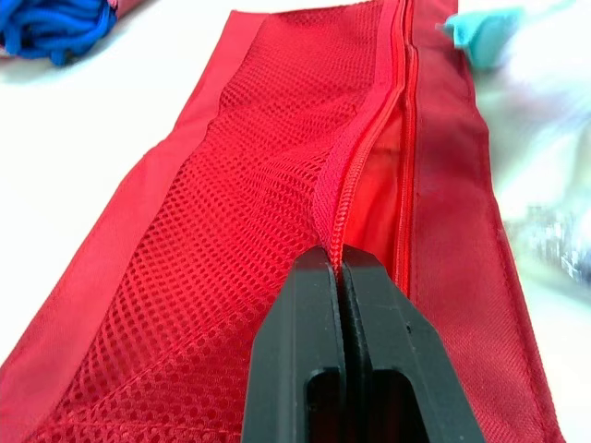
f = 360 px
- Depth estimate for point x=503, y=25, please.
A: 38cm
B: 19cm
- B: 19cm
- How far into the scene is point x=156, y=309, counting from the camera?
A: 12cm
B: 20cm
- A: 12cm
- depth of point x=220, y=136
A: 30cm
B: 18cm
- B: 18cm
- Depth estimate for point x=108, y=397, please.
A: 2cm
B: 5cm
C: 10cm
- C: 10cm
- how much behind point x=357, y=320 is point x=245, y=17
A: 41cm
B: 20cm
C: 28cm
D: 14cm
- B: 20cm
